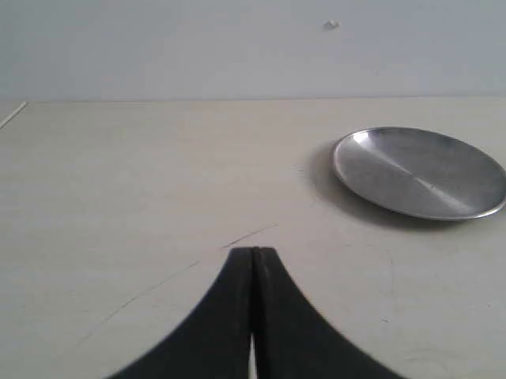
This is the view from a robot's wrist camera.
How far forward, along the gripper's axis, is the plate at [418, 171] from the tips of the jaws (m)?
Approx. 0.35 m

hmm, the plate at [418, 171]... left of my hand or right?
Right

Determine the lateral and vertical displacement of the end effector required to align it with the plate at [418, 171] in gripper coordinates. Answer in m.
Right by 0.20 m; down by 0.10 m

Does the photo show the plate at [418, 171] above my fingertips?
Yes

